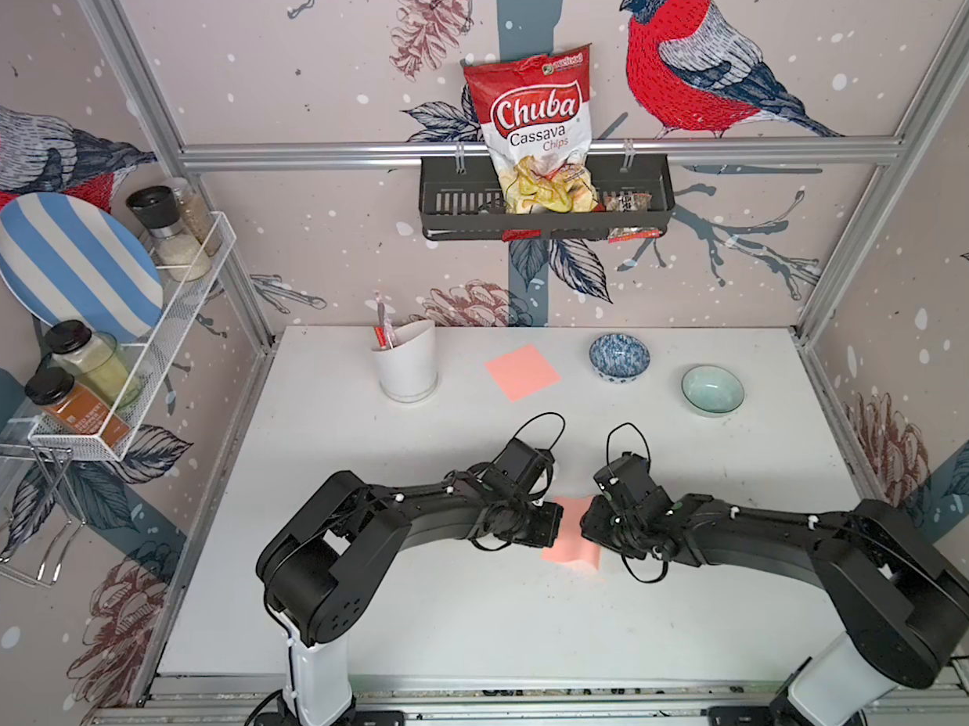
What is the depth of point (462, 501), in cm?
65.1
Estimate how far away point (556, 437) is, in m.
0.860
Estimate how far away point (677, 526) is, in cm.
65.8
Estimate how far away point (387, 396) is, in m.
1.120
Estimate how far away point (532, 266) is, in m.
1.177
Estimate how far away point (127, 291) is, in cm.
78.7
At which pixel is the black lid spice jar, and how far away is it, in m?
(183, 256), 0.849 m
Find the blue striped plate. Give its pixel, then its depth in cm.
(102, 278), 75.2 cm
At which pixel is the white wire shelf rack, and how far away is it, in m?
(102, 415), 0.645 m
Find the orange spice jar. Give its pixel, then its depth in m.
(83, 410), 0.634 m
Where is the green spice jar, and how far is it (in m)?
(94, 361), 0.656 m
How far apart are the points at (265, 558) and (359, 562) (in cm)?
9.1
